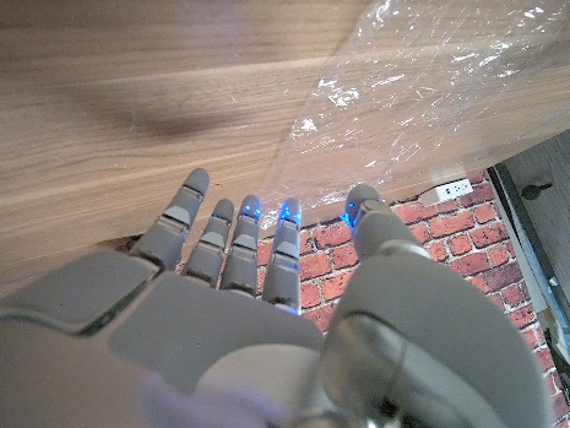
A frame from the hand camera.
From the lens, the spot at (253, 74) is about 17.8 cm away.
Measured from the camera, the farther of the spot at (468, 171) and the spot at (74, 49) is the spot at (468, 171).
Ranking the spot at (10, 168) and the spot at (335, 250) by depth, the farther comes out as the spot at (335, 250).
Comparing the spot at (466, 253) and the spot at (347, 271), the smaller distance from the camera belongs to the spot at (347, 271).
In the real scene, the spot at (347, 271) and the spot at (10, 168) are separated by 77.9 cm, point to point.
